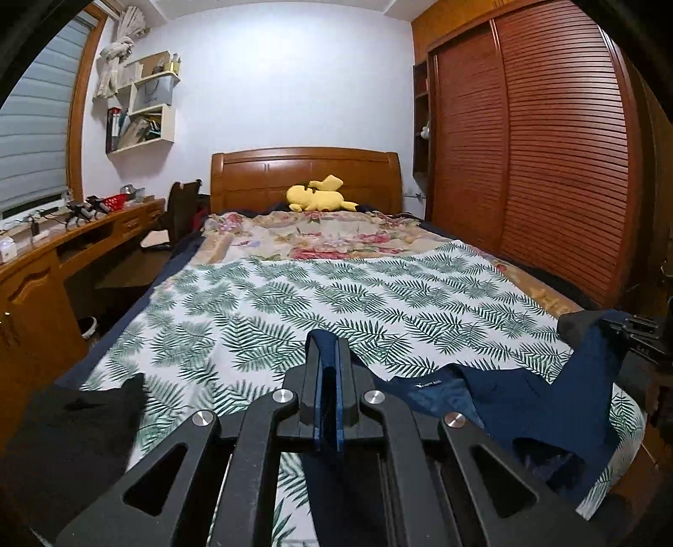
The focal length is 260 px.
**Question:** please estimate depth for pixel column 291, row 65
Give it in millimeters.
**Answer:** 1395 millimeters.

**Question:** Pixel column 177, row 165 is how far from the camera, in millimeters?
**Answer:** 1524 millimeters.

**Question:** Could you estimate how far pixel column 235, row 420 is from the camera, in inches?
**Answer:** 3 inches.

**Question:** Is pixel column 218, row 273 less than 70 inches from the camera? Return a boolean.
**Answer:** True

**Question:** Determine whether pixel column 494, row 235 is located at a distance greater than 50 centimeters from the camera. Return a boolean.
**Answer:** True

